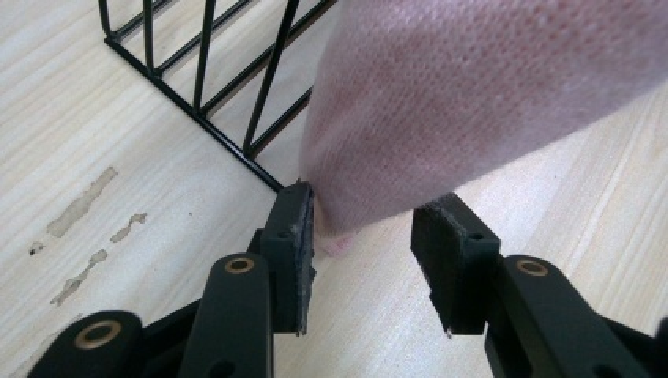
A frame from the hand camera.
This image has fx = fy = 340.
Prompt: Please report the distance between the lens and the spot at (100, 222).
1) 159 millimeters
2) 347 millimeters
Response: 1

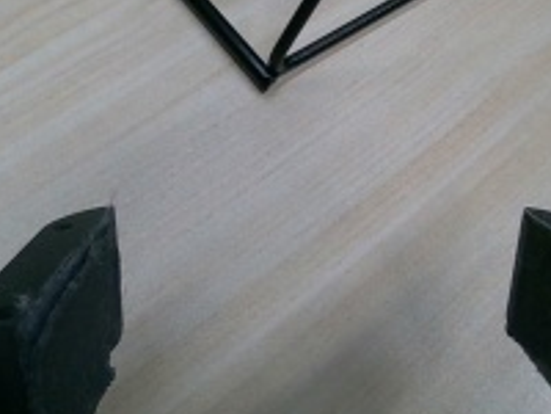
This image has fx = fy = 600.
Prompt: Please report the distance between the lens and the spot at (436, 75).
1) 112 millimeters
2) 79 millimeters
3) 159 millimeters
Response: 3

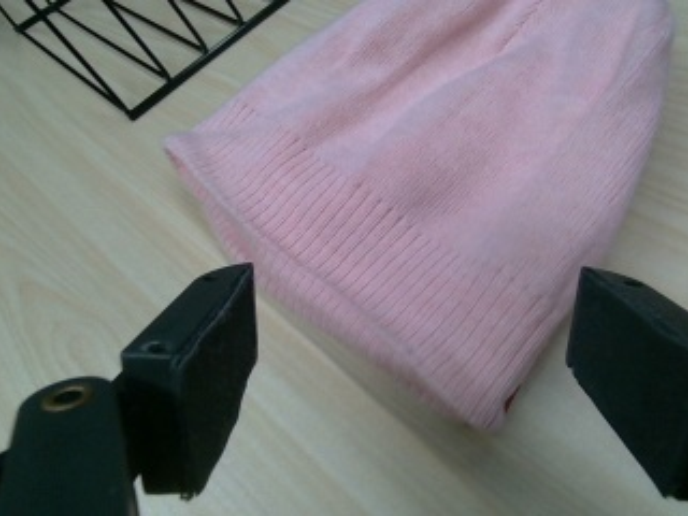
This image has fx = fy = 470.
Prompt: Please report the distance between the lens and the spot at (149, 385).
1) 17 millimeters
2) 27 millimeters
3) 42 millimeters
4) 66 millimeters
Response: 4

